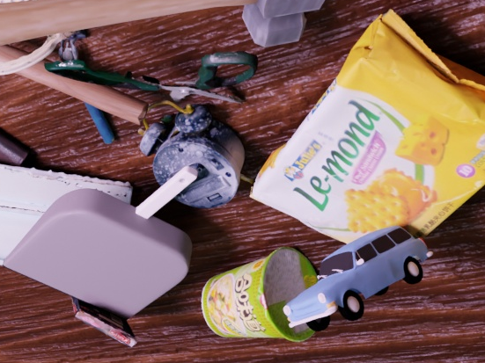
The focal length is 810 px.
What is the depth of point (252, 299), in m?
0.842
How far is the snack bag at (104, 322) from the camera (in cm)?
97.0
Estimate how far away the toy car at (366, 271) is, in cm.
69.3
